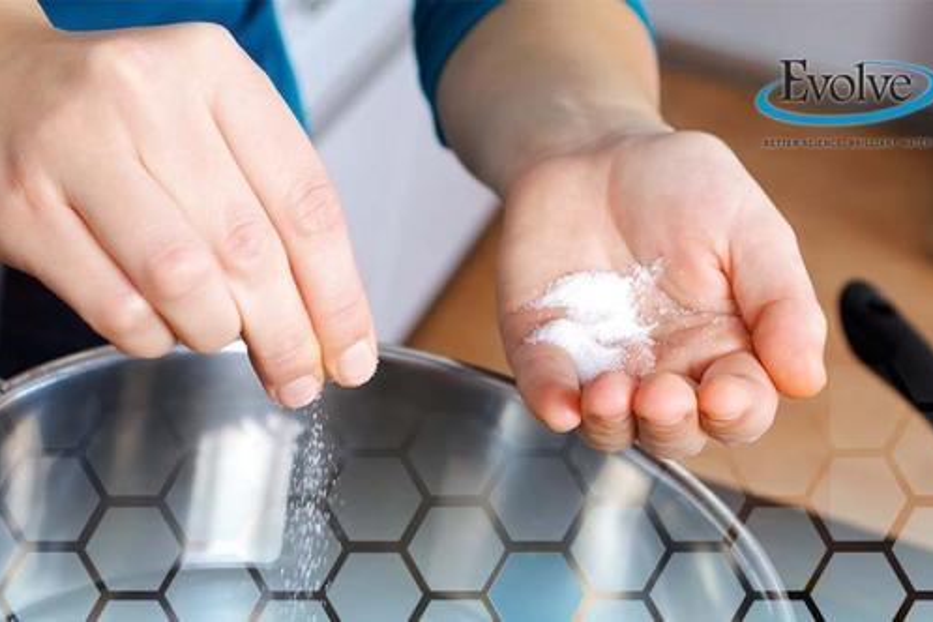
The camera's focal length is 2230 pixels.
- what is distance between pixel [581, 152] and the pile of white salt at [606, 319]
Roughly is fine.
- 8 centimetres
- Tell me: the pile of white salt at [606, 319] or pixel [98, 64], which is nearer the camera?
- pixel [98, 64]
- Camera-to-pixel [207, 529] range? Roughly is fine.
- 72 centimetres
- Pixel [208, 154] and pixel [581, 152]: which of them is farther from the lens?
- pixel [581, 152]
